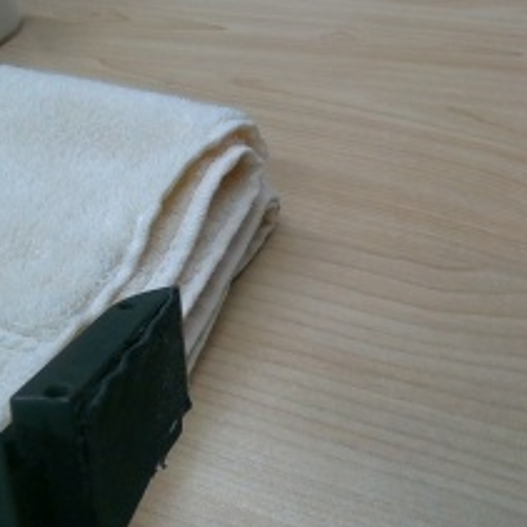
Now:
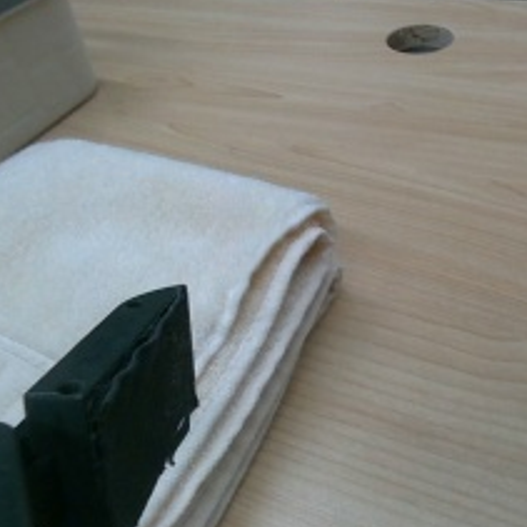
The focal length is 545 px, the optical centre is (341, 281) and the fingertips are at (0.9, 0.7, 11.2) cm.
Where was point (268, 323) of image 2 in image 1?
[185, 251]
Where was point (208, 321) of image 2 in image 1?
[113, 249]
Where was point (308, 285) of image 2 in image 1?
[234, 212]
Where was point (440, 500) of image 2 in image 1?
[382, 442]
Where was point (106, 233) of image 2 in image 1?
[1, 159]
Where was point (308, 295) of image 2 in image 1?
[234, 223]
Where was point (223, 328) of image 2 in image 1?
[131, 258]
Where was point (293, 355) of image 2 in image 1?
[218, 290]
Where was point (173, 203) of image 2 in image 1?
[80, 124]
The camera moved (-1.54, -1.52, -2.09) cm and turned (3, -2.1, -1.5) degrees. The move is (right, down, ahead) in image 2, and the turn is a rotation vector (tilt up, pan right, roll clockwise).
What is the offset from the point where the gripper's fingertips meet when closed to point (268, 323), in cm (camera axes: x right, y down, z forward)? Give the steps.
Match in image 1: (185, 251)
Lens distortion: small
Corrected for the turn = (185, 251) rotated by (-3, 2.1, 1.5) degrees = (207, 276)
Parallax in x = 207 - 268 = -61 px
Pixels from centre = 207 - 341 = -134 px
Depth = (focal length × move right - pixels from centre × move ahead) / parallax = (545 × (-1.54) - (-134) × (-2.09)) / (-61) = (-839.3 - 280.06) / (-61) = -1119.36 / (-61) = 18.4 cm
Right of the camera = (x - centre x) × depth / focal length = (268 - 341) × 18.4 / 545 = -2.5 cm
Down from the camera = (y - centre y) × depth / focal length = (323 - 281) × 18.4 / 545 = 1.4 cm
From the fingertips = (right, down, depth) - fingertips = (-2.5, 1.4, 18.4) - (0.9, 0.7, 11.2) = (-3.4, 0.7, 7.2) cm
Between the fingers? no
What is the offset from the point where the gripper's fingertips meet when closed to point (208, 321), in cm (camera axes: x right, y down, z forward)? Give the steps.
Match in image 1: (113, 249)
Lens distortion: small
Corrected for the turn = (113, 249) rotated by (-3, 2.1, 1.5) degrees = (137, 272)
Parallax in x = 137 - 208 = -71 px
Pixels from centre = 137 - 341 = -204 px
Depth = (focal length × move right - pixels from centre × move ahead) / parallax = (545 × (-1.54) - (-204) × (-2.09)) / (-71) = (-839.3 - 426.36) / (-71) = -1265.66 / (-71) = 17.8 cm
Right of the camera = (x - centre x) × depth / focal length = (208 - 341) × 17.8 / 545 = -4.3 cm
Down from the camera = (y - centre y) × depth / focal length = (321 - 281) × 17.8 / 545 = 1.3 cm
From the fingertips = (right, down, depth) - fingertips = (-4.3, 1.3, 17.8) - (0.9, 0.7, 11.2) = (-5.2, 0.6, 6.6) cm
Between the fingers? no
